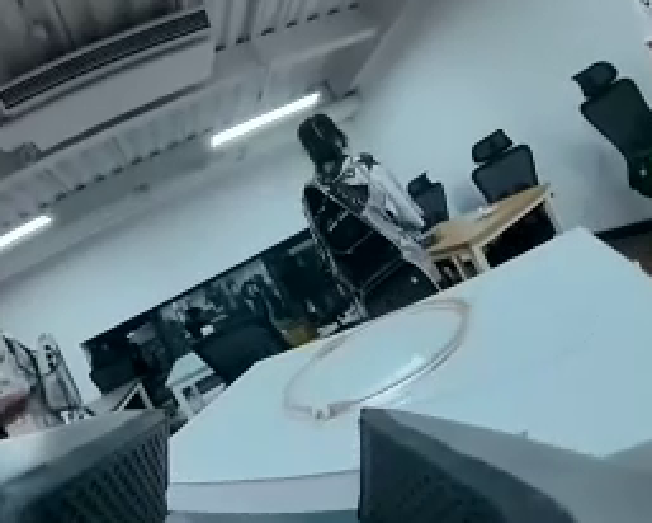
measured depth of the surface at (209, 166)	4.0 metres
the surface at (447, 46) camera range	3.0 metres
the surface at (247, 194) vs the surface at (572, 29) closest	the surface at (572, 29)
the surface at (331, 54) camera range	3.8 metres
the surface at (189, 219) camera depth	4.1 metres
